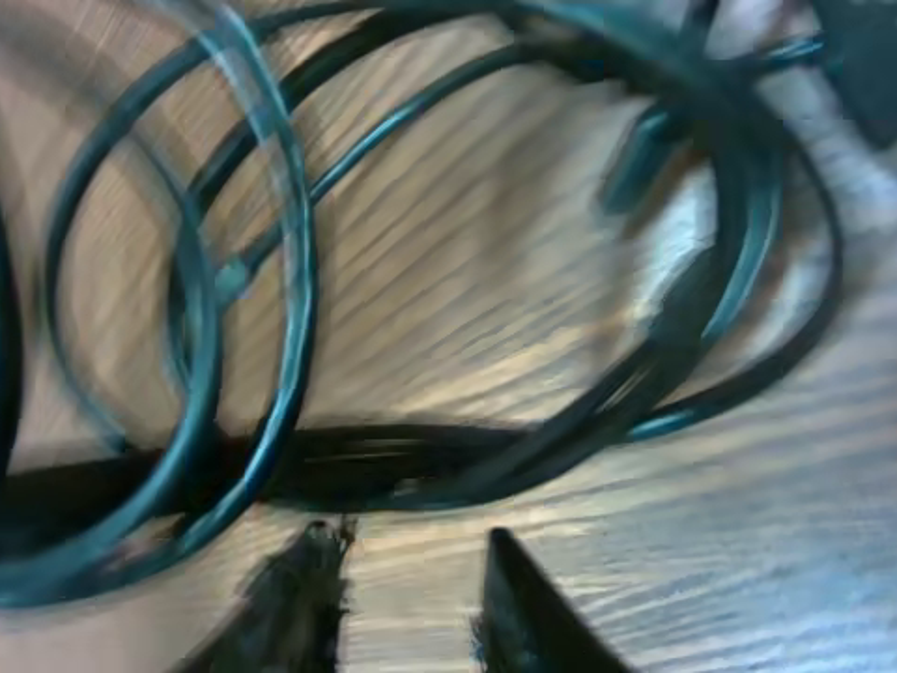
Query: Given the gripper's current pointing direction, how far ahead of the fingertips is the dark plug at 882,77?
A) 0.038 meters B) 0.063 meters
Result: B
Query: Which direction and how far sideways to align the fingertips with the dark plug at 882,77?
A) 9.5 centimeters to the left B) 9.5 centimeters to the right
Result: B
